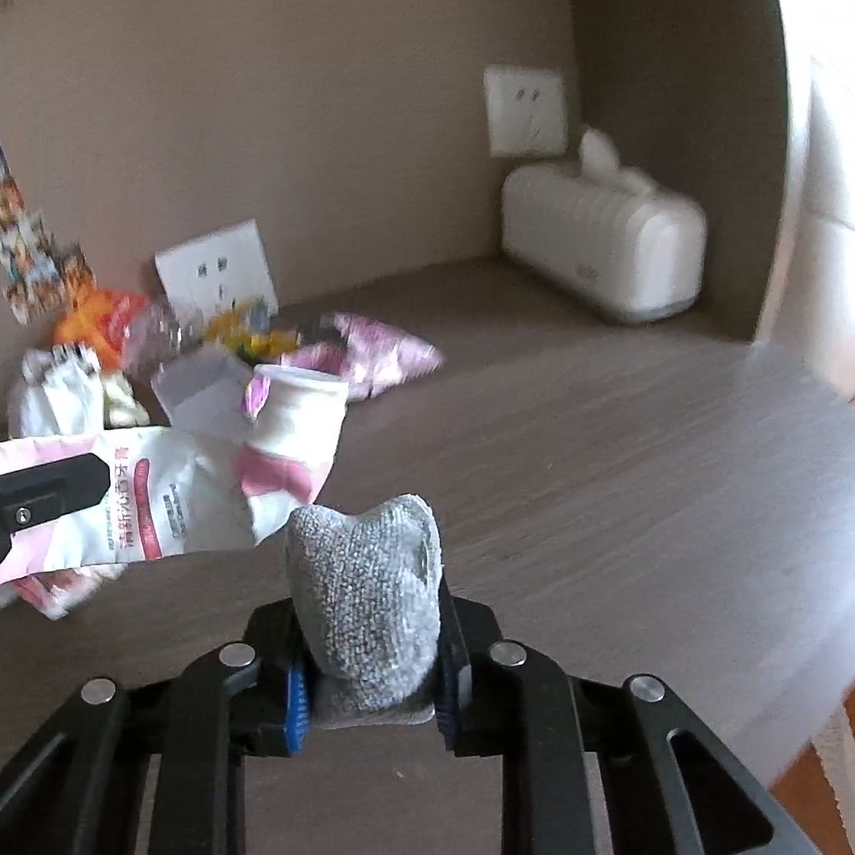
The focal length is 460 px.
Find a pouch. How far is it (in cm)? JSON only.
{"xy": [180, 504], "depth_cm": 16.0}
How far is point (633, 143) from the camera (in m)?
0.283
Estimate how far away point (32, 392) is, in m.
0.199
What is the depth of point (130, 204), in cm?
28.0
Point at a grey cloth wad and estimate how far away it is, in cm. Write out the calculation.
Location: (365, 579)
Endpoints: (296, 617), (440, 607)
Apparent size = √((440 − 296)² + (617 − 607)²) = 144 px
True size ≈ 2.6 cm
Distance = focal length × true size ÷ apparent size = 460 × 2.6 ÷ 144 = 8.3 cm
